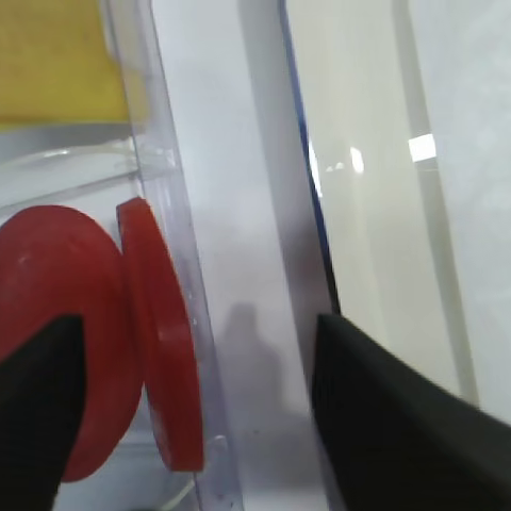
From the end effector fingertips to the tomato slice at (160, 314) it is 14mm.
